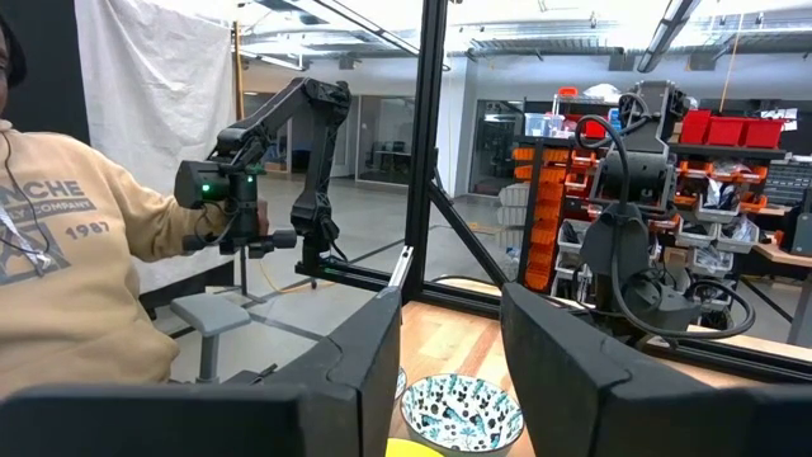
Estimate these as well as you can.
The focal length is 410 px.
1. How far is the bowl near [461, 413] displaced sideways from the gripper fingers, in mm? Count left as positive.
-47
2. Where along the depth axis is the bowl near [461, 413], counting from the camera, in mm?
440
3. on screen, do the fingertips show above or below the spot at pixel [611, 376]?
above
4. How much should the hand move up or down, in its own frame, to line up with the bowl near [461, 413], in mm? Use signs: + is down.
+280
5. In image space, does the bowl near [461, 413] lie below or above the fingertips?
below
